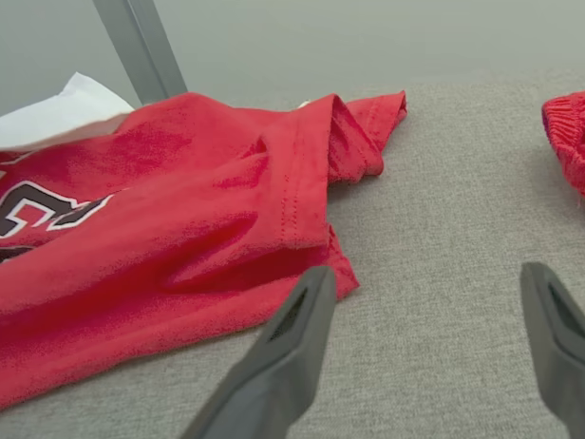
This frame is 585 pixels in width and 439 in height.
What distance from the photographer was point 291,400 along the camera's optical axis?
8.0 centimetres

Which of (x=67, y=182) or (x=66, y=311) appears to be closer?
(x=66, y=311)

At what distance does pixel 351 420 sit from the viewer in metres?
0.170

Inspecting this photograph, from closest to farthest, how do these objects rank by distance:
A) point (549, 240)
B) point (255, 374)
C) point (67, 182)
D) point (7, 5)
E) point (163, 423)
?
point (255, 374) → point (163, 423) → point (549, 240) → point (67, 182) → point (7, 5)

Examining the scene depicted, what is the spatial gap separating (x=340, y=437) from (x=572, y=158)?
16.2 centimetres

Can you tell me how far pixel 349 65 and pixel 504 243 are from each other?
20.72 inches

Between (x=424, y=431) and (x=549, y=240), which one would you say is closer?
(x=424, y=431)

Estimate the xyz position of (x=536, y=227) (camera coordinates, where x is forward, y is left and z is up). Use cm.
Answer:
(21.9, -12.2, -0.4)

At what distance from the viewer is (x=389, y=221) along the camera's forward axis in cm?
24.4

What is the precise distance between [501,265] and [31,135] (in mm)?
262

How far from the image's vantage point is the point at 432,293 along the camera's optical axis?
202 millimetres

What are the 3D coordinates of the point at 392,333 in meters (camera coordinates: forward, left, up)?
(0.192, -0.041, -0.048)

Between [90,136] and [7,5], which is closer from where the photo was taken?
[90,136]

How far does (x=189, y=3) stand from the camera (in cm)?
66.3

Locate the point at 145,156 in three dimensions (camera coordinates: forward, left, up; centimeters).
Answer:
(30.6, 8.3, 3.6)

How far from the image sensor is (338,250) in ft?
0.746

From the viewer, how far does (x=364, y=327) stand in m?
0.198

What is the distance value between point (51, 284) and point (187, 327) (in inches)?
2.18

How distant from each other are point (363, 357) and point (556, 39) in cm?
64.1

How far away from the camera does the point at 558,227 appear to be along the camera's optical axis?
0.215 m

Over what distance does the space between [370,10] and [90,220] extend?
51.9 cm

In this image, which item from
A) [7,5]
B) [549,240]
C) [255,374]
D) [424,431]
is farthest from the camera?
[7,5]

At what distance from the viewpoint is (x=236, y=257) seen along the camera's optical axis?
0.682ft
